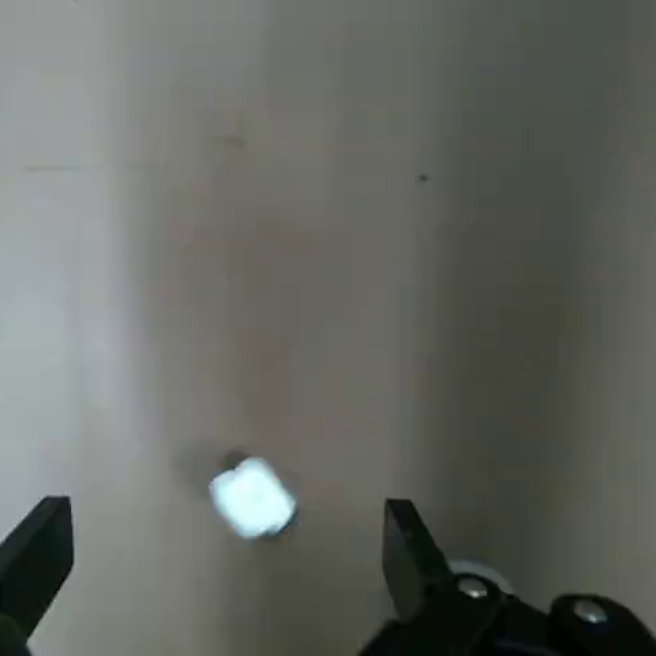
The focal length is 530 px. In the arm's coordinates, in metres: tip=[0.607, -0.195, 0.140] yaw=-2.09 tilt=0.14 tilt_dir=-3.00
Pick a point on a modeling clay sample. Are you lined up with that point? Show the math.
Modeling clay sample: at (253, 499)
Spot straight below the gripper: (225, 367)
Offset right in the image ≈ 0.014 m
Offset up in the image ≈ -0.074 m
Image right, in the arm's axes = (cos(yaw), sin(yaw)) = (cos(-2.09), sin(-2.09)) = (-0.496, -0.868)
Image up, in the arm's axes = (-sin(yaw), cos(yaw)) = (0.868, -0.496)
Move = offset right × image right + offset up × image up = 0.014 × (-0.496, -0.868) + (-0.074) × (0.868, -0.496) = (-0.071, 0.025) m
New position = tip + move = (0.607, -0.195) + (-0.071, 0.025) = (0.536, -0.170) m
Length of the move = √((-0.071)² + 0.025²) = 0.075 m
Lined up (within 0.02 m)? 0.075 ≥ 0.02, so no
